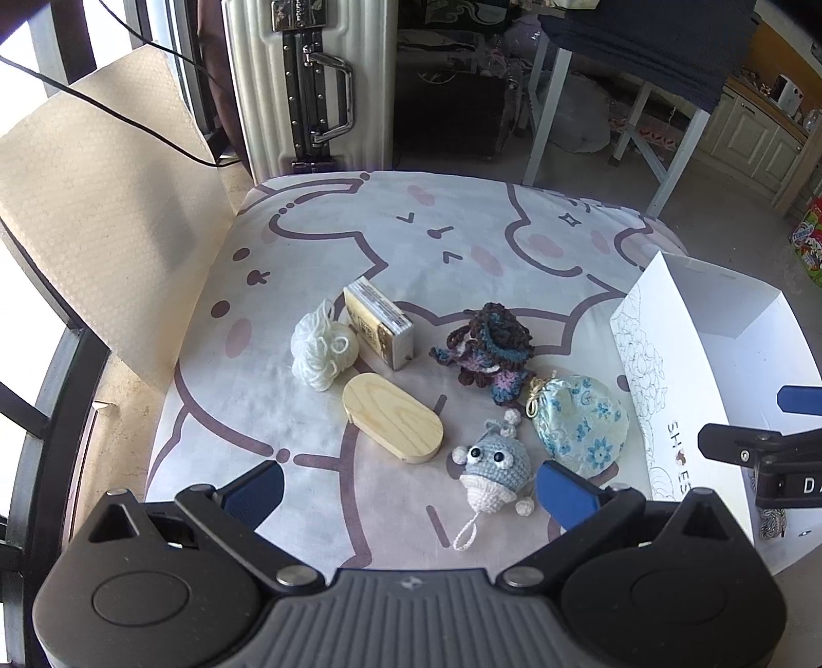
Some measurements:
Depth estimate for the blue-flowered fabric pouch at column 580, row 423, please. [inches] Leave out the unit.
12.0
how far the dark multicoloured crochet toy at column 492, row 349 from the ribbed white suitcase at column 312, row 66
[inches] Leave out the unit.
17.5
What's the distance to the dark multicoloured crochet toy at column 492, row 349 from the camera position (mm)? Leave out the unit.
303
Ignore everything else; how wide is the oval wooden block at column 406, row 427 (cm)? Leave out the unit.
4.7
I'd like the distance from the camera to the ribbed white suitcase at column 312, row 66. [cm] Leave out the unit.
37.7
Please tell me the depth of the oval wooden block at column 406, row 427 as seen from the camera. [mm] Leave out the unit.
304
